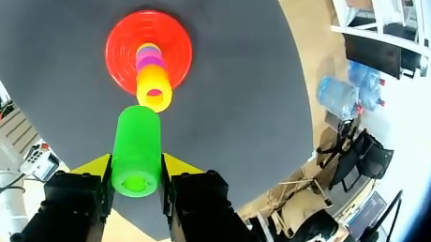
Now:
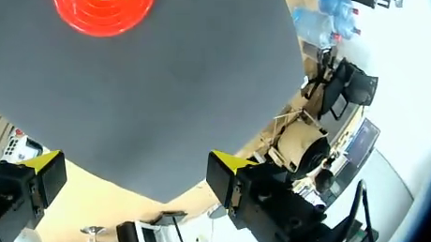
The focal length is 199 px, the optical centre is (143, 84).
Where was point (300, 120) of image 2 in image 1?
[309, 189]
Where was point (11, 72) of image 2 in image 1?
[56, 99]
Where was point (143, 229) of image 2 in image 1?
out of view
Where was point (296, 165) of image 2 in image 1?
[293, 232]
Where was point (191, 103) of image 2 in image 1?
[201, 160]
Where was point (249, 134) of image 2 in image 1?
[249, 196]
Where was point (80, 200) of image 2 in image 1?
hidden
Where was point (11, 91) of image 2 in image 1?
[51, 114]
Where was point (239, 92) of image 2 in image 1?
[246, 158]
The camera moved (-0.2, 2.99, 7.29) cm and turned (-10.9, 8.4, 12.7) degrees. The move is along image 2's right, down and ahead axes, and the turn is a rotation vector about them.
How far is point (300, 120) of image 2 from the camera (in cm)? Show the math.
Same point in image 1: (309, 189)
Lens distortion: too large to triangulate
Depth ≈ 141.0 cm
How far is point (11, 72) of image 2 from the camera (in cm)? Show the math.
Same point in image 1: (56, 99)
Lens distortion: too large to triangulate
Depth ≈ 32.6 cm
